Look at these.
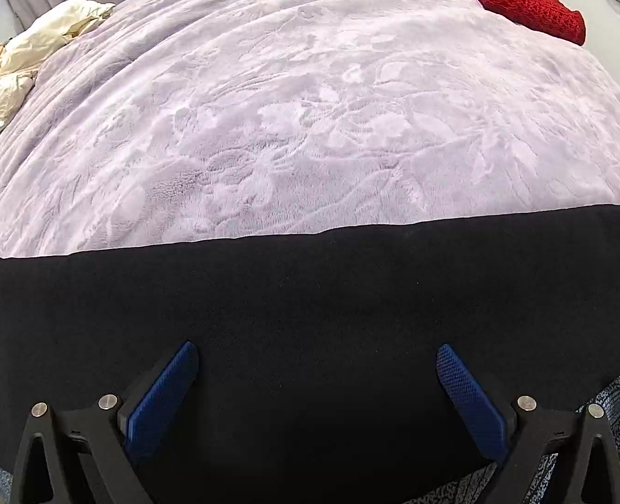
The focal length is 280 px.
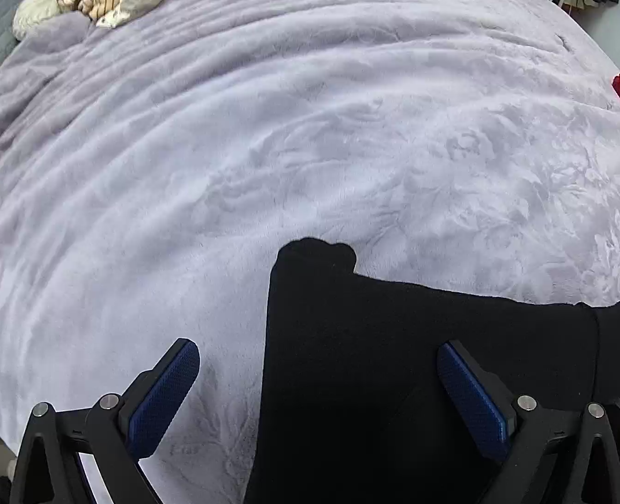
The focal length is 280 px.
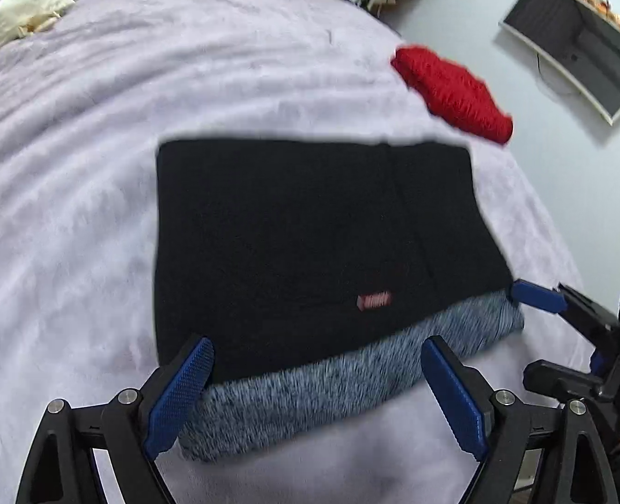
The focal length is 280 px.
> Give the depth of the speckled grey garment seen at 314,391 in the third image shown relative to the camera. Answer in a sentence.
The distance between the camera and the speckled grey garment seen at 314,391 in the third image shown comes out to 11.8 centimeters.
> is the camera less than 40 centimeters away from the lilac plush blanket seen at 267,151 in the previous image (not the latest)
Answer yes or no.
Yes.
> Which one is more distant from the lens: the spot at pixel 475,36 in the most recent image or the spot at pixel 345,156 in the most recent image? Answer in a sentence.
Between the spot at pixel 345,156 in the most recent image and the spot at pixel 475,36 in the most recent image, the one that lies farther from the camera is the spot at pixel 475,36 in the most recent image.
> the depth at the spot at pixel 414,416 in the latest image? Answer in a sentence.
Along the camera's viewing axis, the spot at pixel 414,416 in the latest image is 16.2 centimeters out.
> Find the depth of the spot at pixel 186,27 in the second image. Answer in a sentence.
From where the picture was taken, the spot at pixel 186,27 in the second image is about 25.8 centimeters away.
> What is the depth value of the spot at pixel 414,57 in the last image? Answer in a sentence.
Along the camera's viewing axis, the spot at pixel 414,57 in the last image is 43.0 centimeters out.
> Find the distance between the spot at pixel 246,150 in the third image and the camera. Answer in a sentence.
The distance from the camera to the spot at pixel 246,150 in the third image is 17.5 centimeters.
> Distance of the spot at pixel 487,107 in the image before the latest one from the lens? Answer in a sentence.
Along the camera's viewing axis, the spot at pixel 487,107 in the image before the latest one is 18.5 centimeters out.
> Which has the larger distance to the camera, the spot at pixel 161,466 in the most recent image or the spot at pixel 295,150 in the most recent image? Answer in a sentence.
Between the spot at pixel 295,150 in the most recent image and the spot at pixel 161,466 in the most recent image, the one that lies farther from the camera is the spot at pixel 295,150 in the most recent image.
